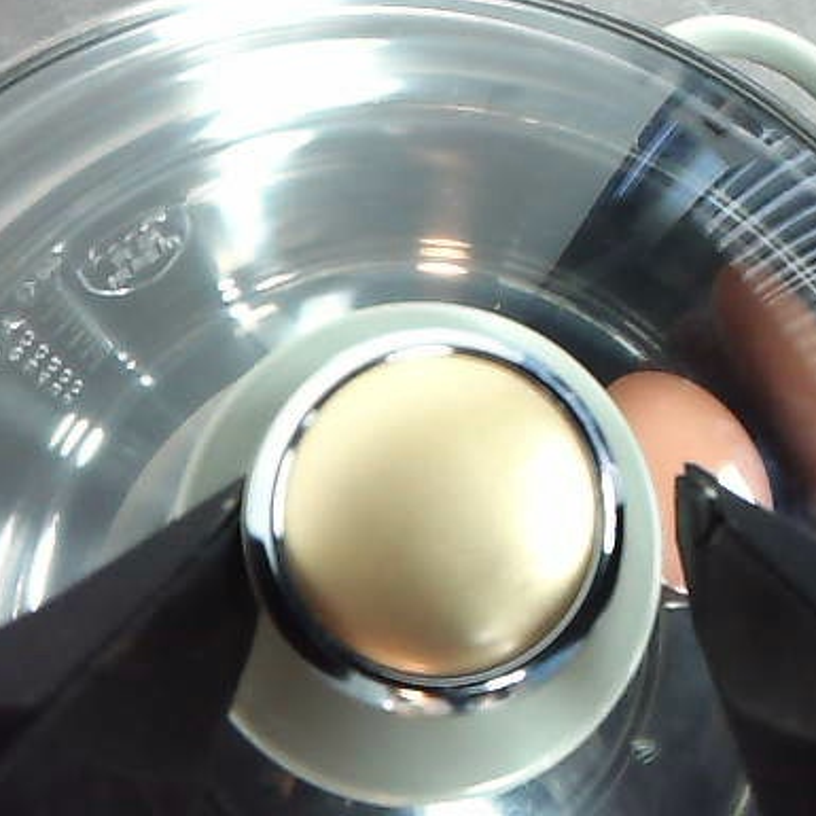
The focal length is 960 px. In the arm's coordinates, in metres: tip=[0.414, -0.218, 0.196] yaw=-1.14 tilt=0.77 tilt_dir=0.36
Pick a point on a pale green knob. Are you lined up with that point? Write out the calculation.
Pale green knob: pixel (441, 509)
Going straight down, the gripper lands at: (472, 502)
Offset right in the picture ≈ -0.005 m
Offset up in the picture ≈ -0.004 m
Picture right, in the arm's axes = (cos(yaw), sin(yaw)) = (cos(-1.14), sin(-1.14)) = (0.418, -0.909)
Picture up, in the arm's axes = (-sin(yaw), cos(yaw)) = (0.909, 0.418)
Move = offset right × picture right + offset up × picture up = -0.005 × (0.418, -0.909) + (-0.004) × (0.909, 0.418) = (-0.006, 0.003) m
New position = tip + move = (0.414, -0.218) + (-0.006, 0.003) = (0.408, -0.215) m
Length of the move = √((-0.006)² + 0.003²) = 0.007 m
Lined up (within 0.02 m)? 0.007 < 0.02, so yes
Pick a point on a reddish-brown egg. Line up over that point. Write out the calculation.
Reddish-brown egg: pixel (696, 437)
Going straight down, the gripper lands at: (472, 502)
Offset right in the picture ≈ 0.063 m
Offset up in the picture ≈ 0.038 m
Picture right, in the arm's axes = (cos(yaw), sin(yaw)) = (cos(-1.14), sin(-1.14)) = (0.418, -0.909)
Picture up, in the arm's axes = (-sin(yaw), cos(yaw)) = (0.909, 0.418)
Move = offset right × picture right + offset up × picture up = 0.063 × (0.418, -0.909) + 0.038 × (0.909, 0.418) = (0.061, -0.041) m
New position = tip + move = (0.414, -0.218) + (0.061, -0.041) = (0.475, -0.259) m
Length of the move = √(0.061² + (-0.041)²) = 0.073 m
Lined up before moving (within 0.02 m)? 0.073 ≥ 0.02, so no
